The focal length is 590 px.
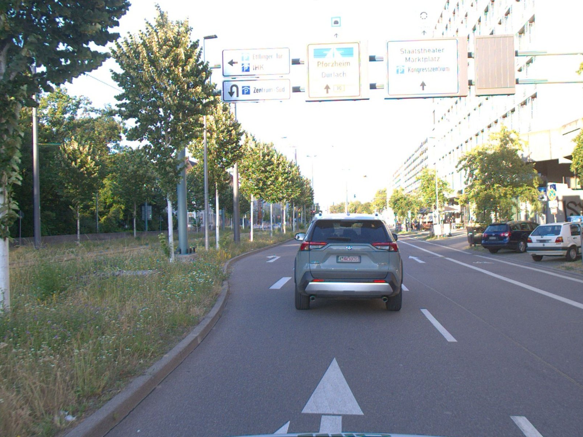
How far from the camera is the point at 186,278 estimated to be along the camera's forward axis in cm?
1213

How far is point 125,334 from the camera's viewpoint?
6.52 metres

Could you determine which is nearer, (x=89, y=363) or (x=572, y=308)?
(x=89, y=363)

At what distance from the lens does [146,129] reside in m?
17.3

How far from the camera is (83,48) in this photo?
809 centimetres

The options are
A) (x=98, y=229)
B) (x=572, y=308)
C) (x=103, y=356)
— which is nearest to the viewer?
(x=103, y=356)

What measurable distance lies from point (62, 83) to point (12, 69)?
0.72m

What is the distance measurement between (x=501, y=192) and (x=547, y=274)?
572 inches

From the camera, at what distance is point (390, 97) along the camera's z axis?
65.0 ft

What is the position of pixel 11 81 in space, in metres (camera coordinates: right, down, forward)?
(-3.51, -1.64, 7.50)

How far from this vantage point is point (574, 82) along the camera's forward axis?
19.7 metres

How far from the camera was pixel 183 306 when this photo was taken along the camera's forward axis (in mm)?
8548

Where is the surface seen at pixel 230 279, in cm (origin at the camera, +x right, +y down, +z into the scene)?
(-167, 159, 1621)

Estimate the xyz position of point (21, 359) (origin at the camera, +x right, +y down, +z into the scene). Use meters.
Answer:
(-2.30, 1.15, 5.11)

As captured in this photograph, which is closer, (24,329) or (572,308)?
(24,329)

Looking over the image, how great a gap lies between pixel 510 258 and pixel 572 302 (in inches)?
583

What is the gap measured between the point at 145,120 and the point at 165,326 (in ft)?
33.6

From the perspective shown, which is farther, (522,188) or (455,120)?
(455,120)

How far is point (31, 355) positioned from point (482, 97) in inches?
694

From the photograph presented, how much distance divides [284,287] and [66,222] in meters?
53.3

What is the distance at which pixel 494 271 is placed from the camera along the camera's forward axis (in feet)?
62.1

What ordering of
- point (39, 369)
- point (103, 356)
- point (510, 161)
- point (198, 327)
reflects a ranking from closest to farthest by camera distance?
1. point (39, 369)
2. point (103, 356)
3. point (198, 327)
4. point (510, 161)

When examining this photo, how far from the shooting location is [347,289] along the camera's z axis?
8.80 m
